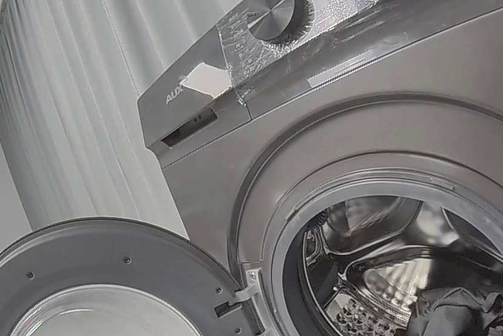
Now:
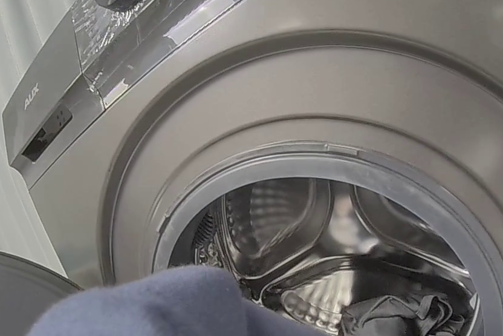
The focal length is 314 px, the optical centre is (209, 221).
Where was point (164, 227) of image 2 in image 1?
[292, 217]
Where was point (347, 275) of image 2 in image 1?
[425, 262]
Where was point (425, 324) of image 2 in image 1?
[487, 316]
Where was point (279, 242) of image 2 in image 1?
[369, 225]
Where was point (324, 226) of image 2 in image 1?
[412, 219]
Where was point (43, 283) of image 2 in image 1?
[187, 253]
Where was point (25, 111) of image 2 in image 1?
[166, 105]
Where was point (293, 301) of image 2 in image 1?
[373, 279]
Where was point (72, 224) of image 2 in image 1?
[204, 202]
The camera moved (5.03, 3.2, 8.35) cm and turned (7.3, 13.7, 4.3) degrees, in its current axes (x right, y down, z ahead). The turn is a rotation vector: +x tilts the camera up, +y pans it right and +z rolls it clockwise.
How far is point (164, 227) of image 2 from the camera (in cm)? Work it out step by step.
Match in image 1: (292, 217)
Lens distortion: small
Without the rotation = (292, 217) rotated by (-7.3, -13.7, -4.3) degrees = (216, 254)
Shift in x = 216 - 164 = 52 px
Pixels from centre = 216 - 209 = 7 px
Depth = (focal length * move right - pixels from centre * move ahead) / shift = (314 * 5.03 - 7 * 8.35) / 52 = (1579.42 - 58.45) / 52 = 1520.97 / 52 = 29.2 cm
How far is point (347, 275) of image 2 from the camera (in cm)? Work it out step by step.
Match in image 1: (425, 262)
Lens distortion: too large to triangulate
Depth ≈ 50.8 cm
